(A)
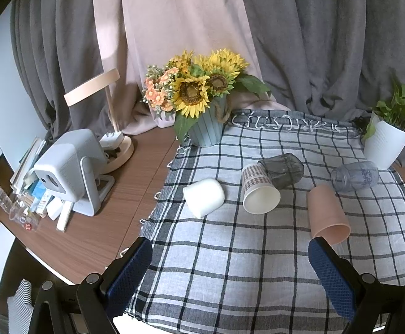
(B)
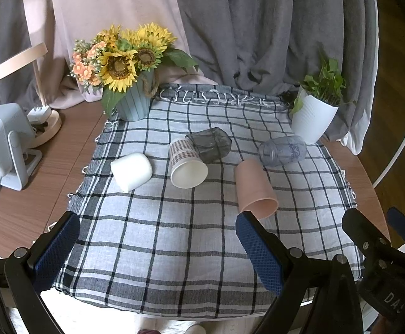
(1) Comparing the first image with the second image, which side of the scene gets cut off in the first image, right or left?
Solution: right
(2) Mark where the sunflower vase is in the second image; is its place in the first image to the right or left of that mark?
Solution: right
